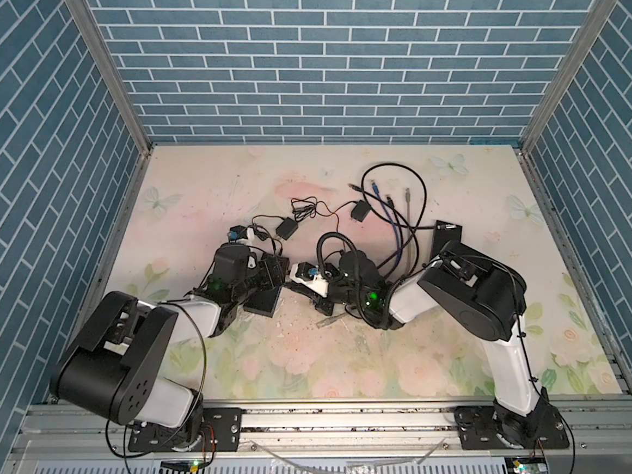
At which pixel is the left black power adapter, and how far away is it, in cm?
(288, 227), 103.0 cm
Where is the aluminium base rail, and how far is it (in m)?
(238, 450), 0.733 m
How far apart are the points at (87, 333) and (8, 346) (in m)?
0.408
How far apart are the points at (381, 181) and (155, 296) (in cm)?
65.2
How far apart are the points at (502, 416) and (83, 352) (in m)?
0.651
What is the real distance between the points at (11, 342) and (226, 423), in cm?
41.9
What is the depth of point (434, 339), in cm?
86.8
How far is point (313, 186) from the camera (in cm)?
114.0
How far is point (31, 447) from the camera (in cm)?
73.6
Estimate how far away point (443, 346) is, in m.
0.860
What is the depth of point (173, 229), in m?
1.046
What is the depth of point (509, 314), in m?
0.550
